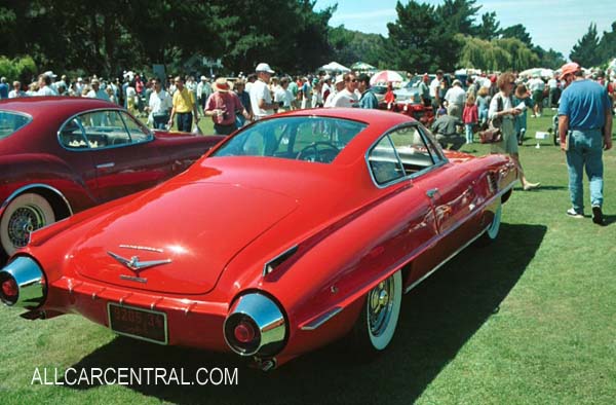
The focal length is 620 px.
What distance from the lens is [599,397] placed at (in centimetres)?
328

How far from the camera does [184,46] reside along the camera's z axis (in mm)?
49781

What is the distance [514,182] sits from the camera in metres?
6.28

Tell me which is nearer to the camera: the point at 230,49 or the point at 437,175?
the point at 437,175

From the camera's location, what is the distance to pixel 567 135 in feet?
22.0

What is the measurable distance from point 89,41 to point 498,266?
47722 mm

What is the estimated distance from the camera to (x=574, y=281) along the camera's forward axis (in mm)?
5070

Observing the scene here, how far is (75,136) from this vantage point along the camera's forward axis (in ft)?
21.0

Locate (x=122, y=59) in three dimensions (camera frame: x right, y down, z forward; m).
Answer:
(-15.54, -12.01, 51.75)

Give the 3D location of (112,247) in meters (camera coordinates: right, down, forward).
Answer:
(-1.11, 0.25, 3.51)

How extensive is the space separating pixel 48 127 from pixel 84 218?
2424 mm

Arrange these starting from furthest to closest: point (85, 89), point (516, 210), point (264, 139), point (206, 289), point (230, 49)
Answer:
point (230, 49)
point (85, 89)
point (516, 210)
point (264, 139)
point (206, 289)

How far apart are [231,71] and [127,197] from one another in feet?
185

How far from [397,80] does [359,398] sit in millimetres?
34807

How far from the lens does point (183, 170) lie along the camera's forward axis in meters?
7.48

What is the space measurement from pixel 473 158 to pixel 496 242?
1041 mm

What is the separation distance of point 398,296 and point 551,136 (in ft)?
44.5

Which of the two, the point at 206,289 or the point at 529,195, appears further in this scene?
the point at 529,195

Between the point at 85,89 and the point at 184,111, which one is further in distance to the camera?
the point at 85,89

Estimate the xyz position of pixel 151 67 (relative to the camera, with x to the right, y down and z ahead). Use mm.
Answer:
(-13352, -11514, 52625)

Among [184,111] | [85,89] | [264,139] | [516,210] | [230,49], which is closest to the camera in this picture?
[264,139]

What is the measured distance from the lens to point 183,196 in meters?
3.97

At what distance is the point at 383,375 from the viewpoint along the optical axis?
358 centimetres
